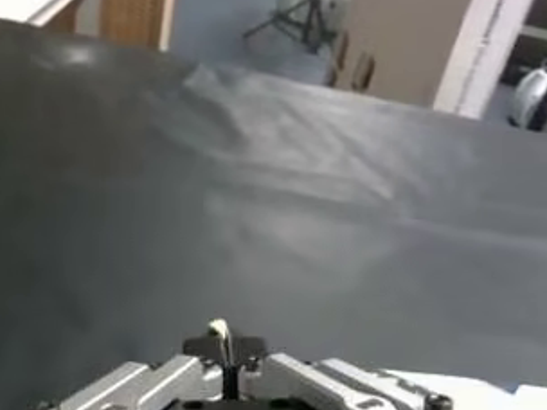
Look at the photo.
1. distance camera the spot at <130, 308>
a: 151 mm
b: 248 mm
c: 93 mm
b: 248 mm
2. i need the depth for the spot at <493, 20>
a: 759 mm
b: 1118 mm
b: 1118 mm
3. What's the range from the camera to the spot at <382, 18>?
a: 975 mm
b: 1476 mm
b: 1476 mm
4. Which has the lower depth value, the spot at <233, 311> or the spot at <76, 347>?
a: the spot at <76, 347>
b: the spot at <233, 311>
a: the spot at <76, 347>
